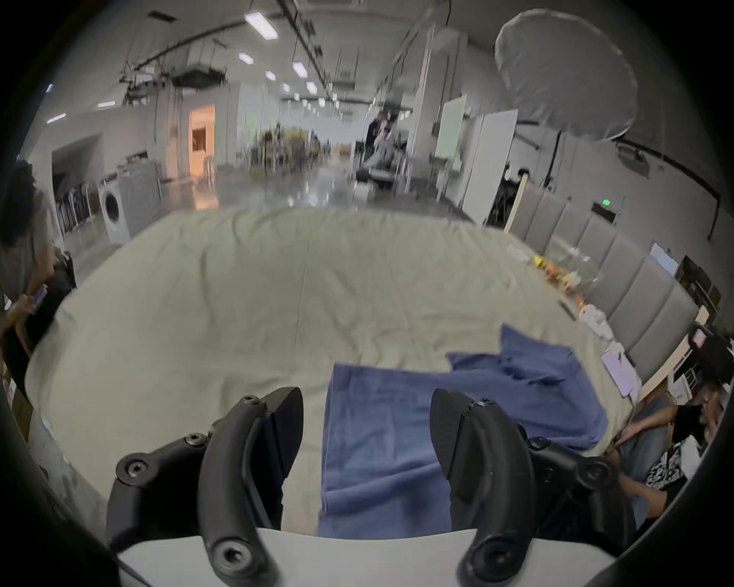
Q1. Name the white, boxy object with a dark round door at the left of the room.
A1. A washing machine

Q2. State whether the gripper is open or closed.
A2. Open

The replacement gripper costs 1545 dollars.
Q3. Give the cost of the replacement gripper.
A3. 1545 dollars

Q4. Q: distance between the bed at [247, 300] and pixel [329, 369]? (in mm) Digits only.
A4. 222

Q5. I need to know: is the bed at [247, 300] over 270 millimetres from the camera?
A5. yes

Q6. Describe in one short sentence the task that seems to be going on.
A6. The gripper seems to be handling or folding a blue cloth laid on a bed.

